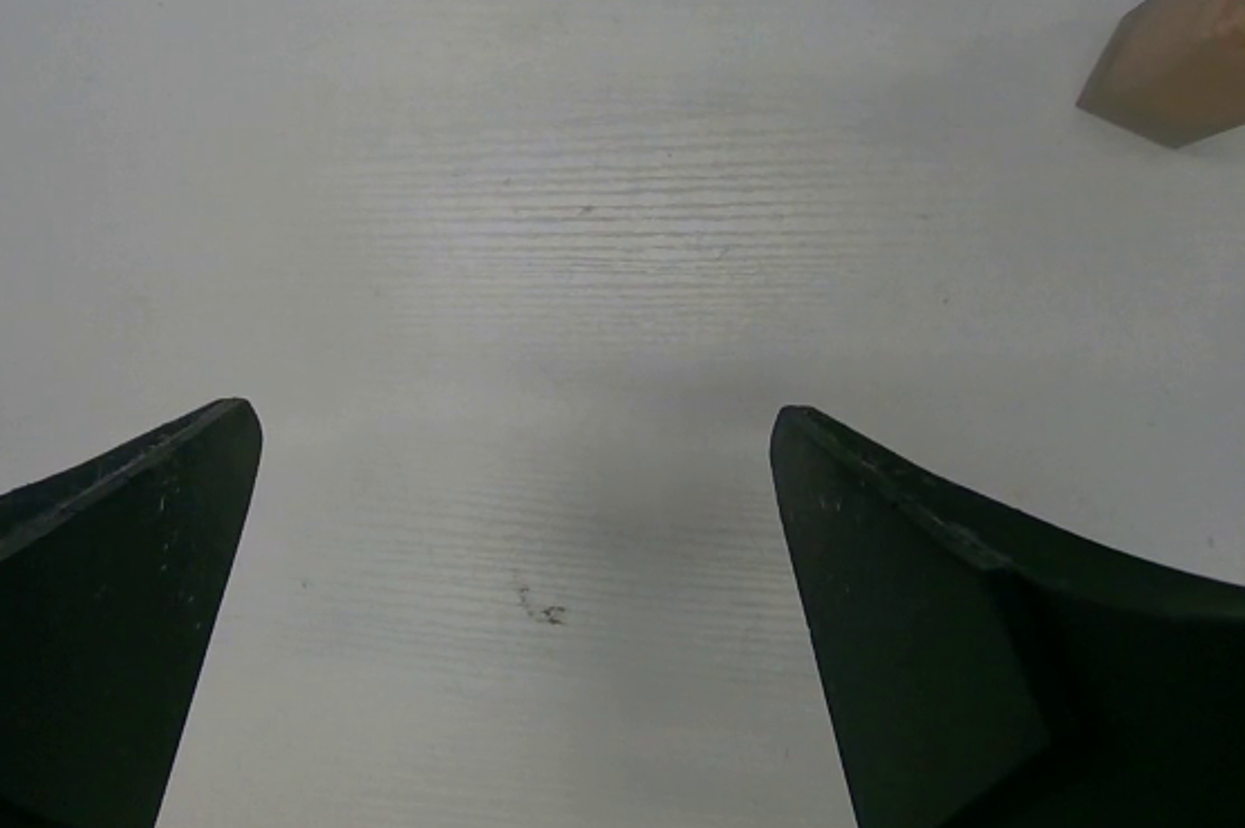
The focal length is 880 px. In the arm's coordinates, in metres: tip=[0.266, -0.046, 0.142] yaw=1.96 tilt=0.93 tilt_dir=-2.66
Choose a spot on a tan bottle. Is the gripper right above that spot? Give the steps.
Tan bottle: at (1185, 70)
Where the gripper would land: (580, 391)
Gap right in the picture: about 0.152 m
Gap up in the picture: about 0.080 m
Picture right, in the arm's axes = (cos(yaw), sin(yaw)) = (cos(1.96), sin(1.96)) = (-0.379, 0.925)
Picture up, in the arm's axes = (-sin(yaw), cos(yaw)) = (-0.925, -0.379)
Move = gap right * picture right + gap up * picture up = 0.152 * (-0.379, 0.925) + 0.080 * (-0.925, -0.379) = (-0.132, 0.110) m
New position = tip + move = (0.266, -0.046) + (-0.132, 0.110) = (0.134, 0.064) m
Length of the move = sqrt((-0.132)^2 + 0.110^2) = 0.172 m
Lined up (within 0.02 m)? 0.172 >= 0.02, so no
